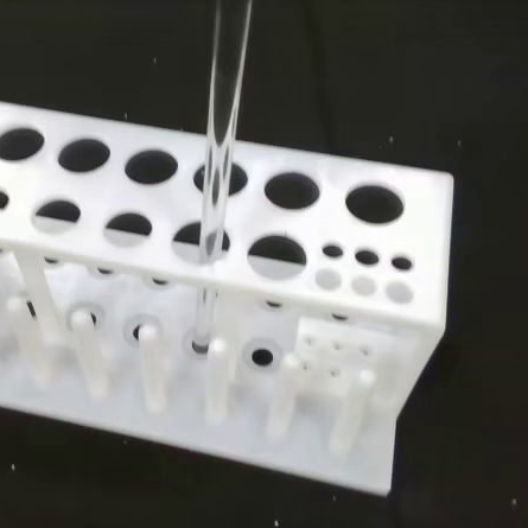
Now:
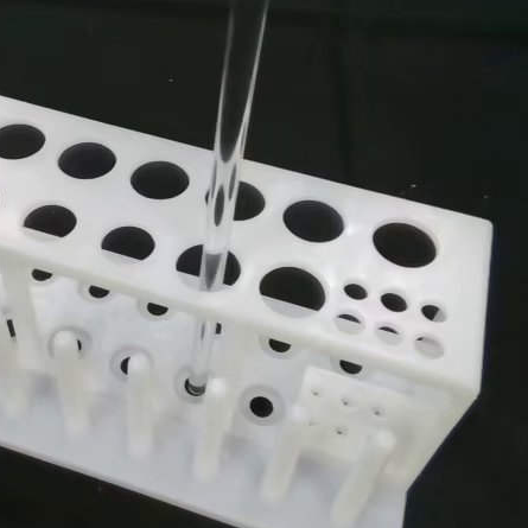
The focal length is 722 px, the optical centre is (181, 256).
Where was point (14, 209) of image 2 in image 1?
[24, 207]
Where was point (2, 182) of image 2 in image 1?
[10, 183]
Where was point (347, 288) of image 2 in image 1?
[325, 249]
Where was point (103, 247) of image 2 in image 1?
[106, 233]
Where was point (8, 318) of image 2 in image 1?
[28, 300]
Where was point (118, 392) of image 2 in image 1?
[132, 357]
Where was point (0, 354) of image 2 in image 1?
[25, 334]
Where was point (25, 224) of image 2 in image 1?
[35, 220]
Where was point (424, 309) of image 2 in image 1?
[394, 260]
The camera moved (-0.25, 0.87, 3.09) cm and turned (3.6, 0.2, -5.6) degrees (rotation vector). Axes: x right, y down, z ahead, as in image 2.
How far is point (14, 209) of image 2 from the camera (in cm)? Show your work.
In image 1: (24, 207)
Lens distortion: small
Without the rotation = (24, 207) rotated by (-3.6, -0.2, 5.6) degrees = (25, 237)
Shift in y = 237 - 209 = 28 px
Pixels from centre = 237 - 256 = -19 px
Depth = (focal length * move down - pixels from centre * move ahead) / shift = (722 * 0.87 - (-19) * 3.09) / 28 = (628.14 - (-58.71)) / 28 = 686.85 / 28 = 24.5 cm
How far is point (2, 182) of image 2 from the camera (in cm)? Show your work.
In image 1: (10, 183)
Lens distortion: small
Without the rotation = (10, 183) rotated by (-3.6, -0.2, 5.6) degrees = (14, 212)
Shift in y = 212 - 182 = 30 px
Pixels from centre = 212 - 256 = -44 px
Depth = (focal length * move down - pixels from centre * move ahead) / shift = (722 * 0.87 - (-44) * 3.09) / 30 = (628.14 - (-135.96)) / 30 = 764.1 / 30 = 25.5 cm
